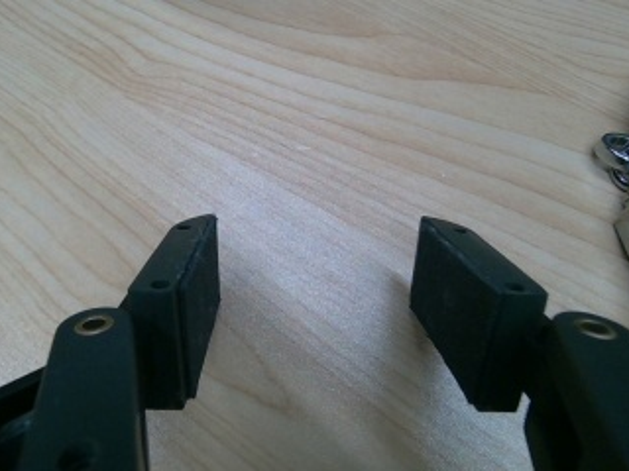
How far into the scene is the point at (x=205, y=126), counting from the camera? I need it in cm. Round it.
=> 13 cm.
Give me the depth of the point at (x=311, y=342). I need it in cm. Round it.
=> 10 cm.
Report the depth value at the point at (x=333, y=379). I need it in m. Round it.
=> 0.10 m.
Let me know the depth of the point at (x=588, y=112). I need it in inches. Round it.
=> 6 in.
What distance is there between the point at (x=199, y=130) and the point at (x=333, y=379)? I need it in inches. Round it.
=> 3 in.
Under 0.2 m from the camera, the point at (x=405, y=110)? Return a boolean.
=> True
